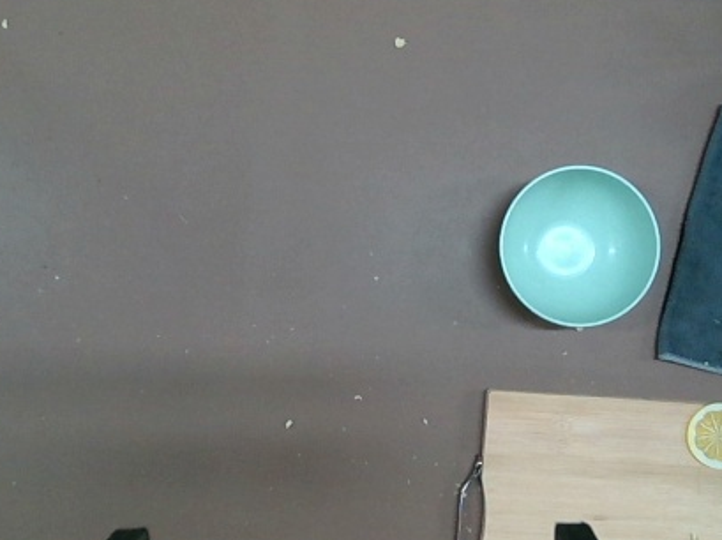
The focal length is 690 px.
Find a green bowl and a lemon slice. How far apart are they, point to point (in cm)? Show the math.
Green bowl: pixel (579, 239), depth ~ 60.0 cm
Lemon slice: pixel (721, 433), depth ~ 60.2 cm
Gap across the image ~ 21.3 cm
Depth gap = 60.2 - 60.0 = 0.2 cm
Straight-line distance = sqrt(gap across the image**2 + depth gap**2) = sqrt(21.3**2 + 0.2**2) = 21.3 cm
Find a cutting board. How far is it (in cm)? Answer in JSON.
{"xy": [599, 461], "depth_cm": 60.3}
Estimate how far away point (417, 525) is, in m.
0.612
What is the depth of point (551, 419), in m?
0.604
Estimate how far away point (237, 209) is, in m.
0.612
